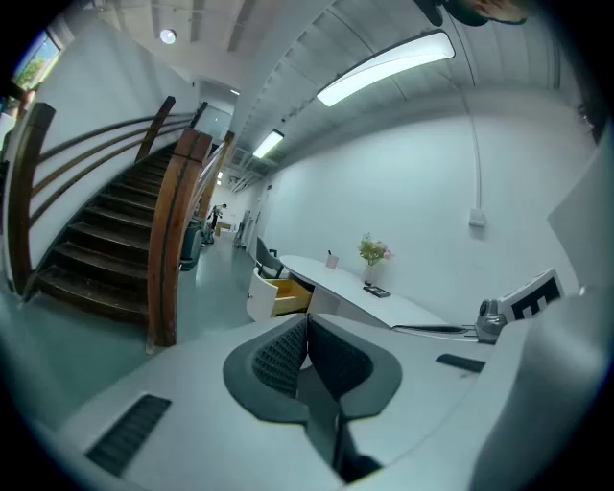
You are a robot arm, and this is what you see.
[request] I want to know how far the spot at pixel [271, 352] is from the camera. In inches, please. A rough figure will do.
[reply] approx. 3 inches
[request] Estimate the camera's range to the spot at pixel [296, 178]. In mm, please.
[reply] approx. 2421 millimetres
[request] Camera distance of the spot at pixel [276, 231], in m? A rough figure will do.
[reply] approx. 2.56 metres
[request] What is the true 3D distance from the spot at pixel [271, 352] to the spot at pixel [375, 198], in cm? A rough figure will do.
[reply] approx. 132 centimetres
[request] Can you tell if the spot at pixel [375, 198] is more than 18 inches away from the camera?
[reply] yep
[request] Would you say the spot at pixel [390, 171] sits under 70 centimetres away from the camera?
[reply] nope
